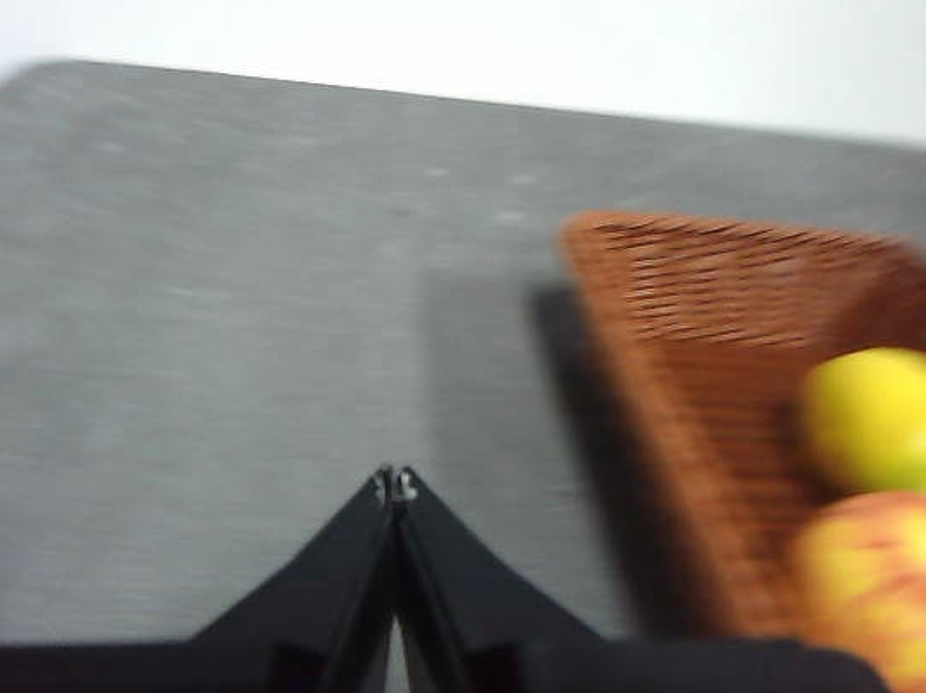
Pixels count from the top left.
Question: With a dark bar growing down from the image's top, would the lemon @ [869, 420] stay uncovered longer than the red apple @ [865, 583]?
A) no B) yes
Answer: A) no

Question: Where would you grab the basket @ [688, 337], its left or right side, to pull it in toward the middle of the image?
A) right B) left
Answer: B) left

